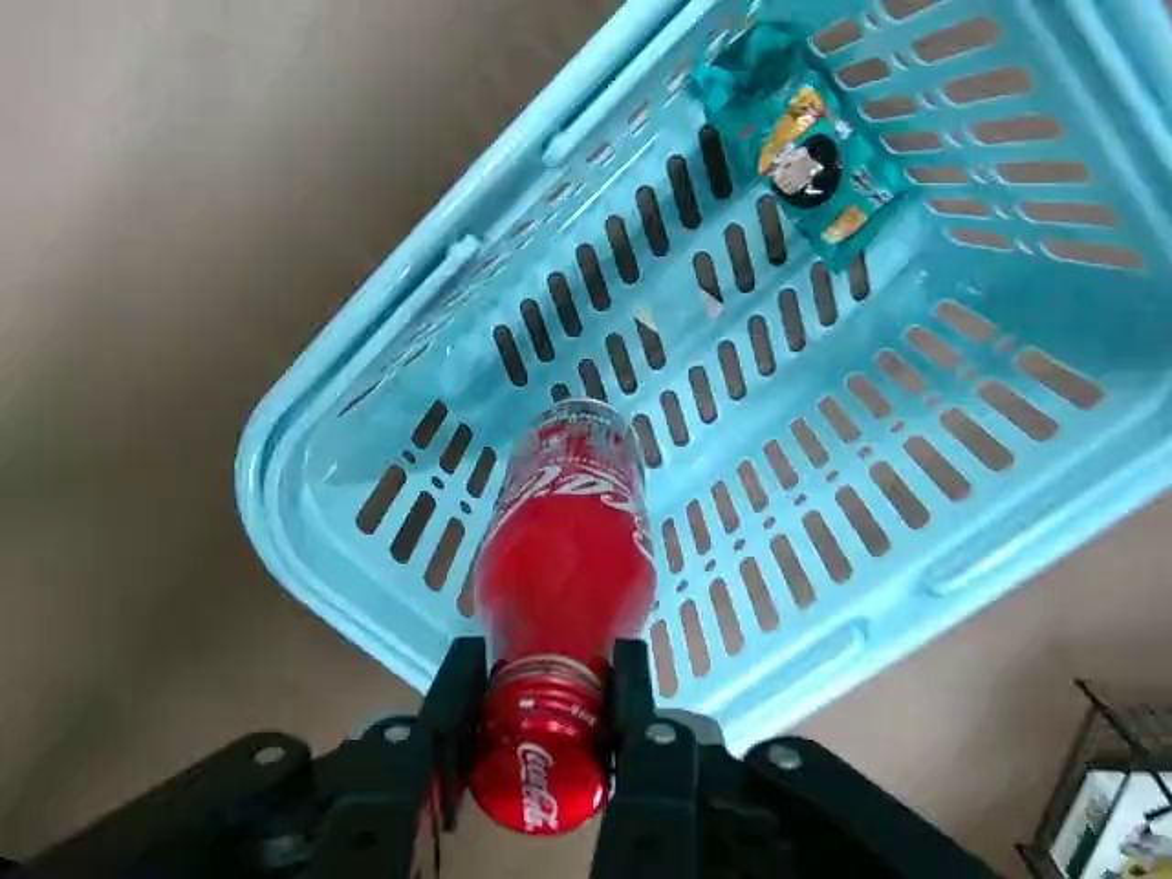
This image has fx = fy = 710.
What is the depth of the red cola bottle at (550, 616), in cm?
18.1
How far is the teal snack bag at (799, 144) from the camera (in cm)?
32.6
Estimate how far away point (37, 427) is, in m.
0.44
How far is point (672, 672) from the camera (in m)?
0.32
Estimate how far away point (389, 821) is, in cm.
8.2
